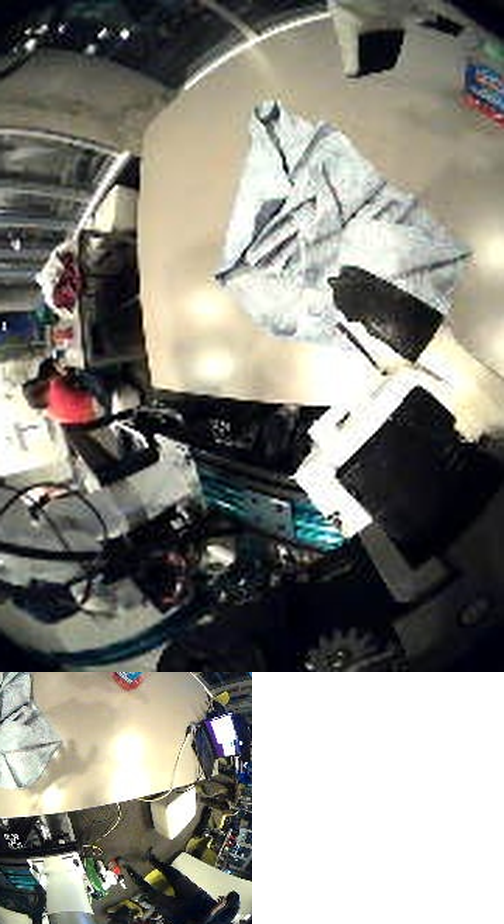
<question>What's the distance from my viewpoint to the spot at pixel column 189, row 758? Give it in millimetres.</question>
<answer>463 mm</answer>
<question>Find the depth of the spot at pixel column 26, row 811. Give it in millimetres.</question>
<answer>197 mm</answer>
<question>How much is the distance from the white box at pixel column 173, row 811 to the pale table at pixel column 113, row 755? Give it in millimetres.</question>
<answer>998 mm</answer>
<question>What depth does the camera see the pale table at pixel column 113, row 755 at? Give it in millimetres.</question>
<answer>275 mm</answer>
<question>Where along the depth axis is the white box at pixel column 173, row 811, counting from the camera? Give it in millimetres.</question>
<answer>1072 mm</answer>
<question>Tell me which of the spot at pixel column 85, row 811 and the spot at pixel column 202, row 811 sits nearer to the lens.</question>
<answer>the spot at pixel column 85, row 811</answer>
